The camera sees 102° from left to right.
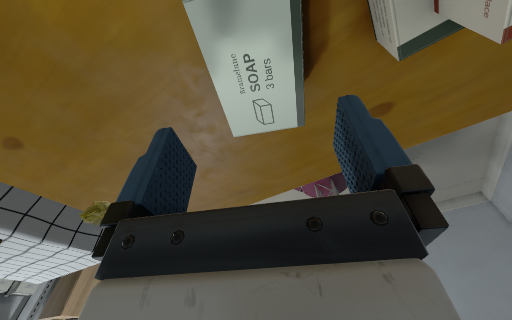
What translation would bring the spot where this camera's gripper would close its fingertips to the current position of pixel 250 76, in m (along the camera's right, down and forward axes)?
(-0.005, -0.054, 0.040)

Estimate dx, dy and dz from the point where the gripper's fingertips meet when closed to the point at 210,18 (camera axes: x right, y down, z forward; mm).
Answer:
(-31, -80, 9)

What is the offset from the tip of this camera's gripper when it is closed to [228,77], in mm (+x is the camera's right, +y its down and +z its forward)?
(-23, -53, 40)

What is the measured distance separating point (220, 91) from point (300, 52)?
0.07 m

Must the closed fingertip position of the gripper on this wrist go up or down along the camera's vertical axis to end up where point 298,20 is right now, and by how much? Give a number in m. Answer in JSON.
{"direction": "up", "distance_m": 0.080}

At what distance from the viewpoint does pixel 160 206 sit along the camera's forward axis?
4.03 inches

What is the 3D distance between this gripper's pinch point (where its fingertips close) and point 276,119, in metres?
0.08

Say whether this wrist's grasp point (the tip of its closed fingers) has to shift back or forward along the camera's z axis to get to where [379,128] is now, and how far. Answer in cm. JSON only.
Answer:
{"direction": "back", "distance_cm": 4.2}

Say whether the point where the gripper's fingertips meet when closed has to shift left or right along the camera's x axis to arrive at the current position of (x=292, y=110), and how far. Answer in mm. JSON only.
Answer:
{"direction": "right", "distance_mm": 34}

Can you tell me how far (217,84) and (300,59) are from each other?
2.75 inches

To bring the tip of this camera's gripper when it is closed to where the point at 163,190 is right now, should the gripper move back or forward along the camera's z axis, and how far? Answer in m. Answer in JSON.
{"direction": "back", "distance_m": 0.024}

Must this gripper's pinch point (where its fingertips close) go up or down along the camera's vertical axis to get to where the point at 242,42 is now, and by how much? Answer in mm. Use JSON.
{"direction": "up", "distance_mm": 71}

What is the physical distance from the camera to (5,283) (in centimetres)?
151.5

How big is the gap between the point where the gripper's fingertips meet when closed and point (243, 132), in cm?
8.7

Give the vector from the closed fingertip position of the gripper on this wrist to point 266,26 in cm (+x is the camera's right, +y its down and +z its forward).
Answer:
(0.7, -7.7, 1.3)

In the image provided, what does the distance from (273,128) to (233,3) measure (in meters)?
0.11

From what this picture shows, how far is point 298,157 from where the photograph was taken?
33.7 cm

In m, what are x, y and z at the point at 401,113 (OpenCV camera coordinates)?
(0.192, -0.061, 0.274)

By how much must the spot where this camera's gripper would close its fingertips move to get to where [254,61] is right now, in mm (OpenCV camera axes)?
(-1, -62, 31)

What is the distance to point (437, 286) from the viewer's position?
46 millimetres
